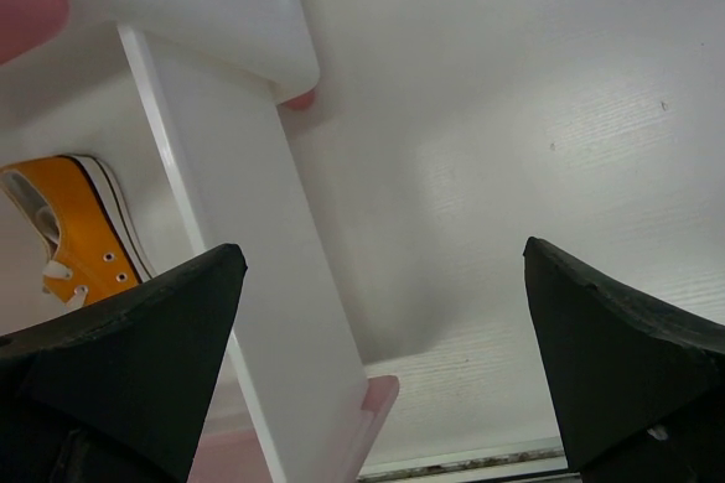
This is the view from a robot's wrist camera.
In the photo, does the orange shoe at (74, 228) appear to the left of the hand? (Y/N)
Y
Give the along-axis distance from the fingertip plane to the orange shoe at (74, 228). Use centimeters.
14.7
